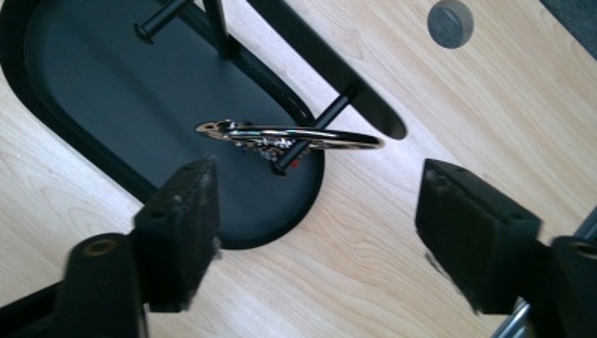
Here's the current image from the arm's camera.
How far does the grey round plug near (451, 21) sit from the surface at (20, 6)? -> 39.5 cm.
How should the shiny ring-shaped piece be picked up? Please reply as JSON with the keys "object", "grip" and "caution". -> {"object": "shiny metal ring-shaped piece", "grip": "pinch the metal band gently and slide it off the end of the black peg", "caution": "avoid squeezing the decorated part or knocking the stand"}
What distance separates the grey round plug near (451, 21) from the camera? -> 33.3 cm.
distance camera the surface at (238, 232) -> 30.7 cm.
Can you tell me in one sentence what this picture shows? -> A robot gripper's two dark jaws are open above a light wood-grain table, where a shiny metal ring-shaped piece hangs on a black stand with a tray-like base.
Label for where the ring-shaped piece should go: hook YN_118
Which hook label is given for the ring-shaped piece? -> Hook YN_118
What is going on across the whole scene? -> A black stand with pegs and a rounded tray base sits on a pale wood-grain surface, with a shiny ring-shaped piece hanging from it. Two dark gripper jaws are spread apart in the foreground. A grey round disc is set in the table near the top right.
